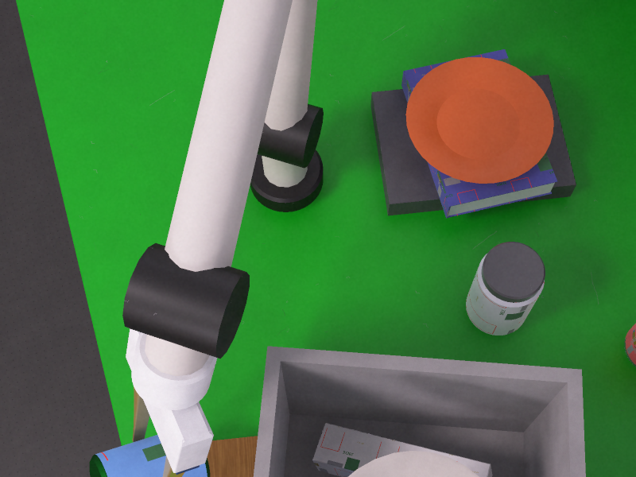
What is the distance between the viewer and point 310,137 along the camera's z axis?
1.065 metres

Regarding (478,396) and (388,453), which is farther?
(388,453)

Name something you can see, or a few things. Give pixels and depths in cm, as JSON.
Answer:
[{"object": "plate", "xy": [479, 120], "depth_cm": 115.9}]

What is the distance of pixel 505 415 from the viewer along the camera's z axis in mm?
1001

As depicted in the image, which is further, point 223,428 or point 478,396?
point 223,428

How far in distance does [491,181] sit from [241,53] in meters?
0.462

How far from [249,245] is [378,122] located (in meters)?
0.234

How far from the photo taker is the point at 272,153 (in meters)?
1.073

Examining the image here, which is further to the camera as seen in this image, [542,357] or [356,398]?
[542,357]

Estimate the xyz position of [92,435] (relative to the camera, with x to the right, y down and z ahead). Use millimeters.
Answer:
(-495, 432, 2024)

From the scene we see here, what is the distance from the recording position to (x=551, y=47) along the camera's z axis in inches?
50.77

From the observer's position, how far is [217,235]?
731mm

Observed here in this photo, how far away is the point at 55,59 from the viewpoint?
1.292m

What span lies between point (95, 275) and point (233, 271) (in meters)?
0.474

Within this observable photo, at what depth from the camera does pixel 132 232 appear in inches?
46.50

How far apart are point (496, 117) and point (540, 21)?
0.763 feet

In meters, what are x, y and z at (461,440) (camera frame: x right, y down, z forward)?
(0.166, 0.233, 1.064)

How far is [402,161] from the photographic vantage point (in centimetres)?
117.8
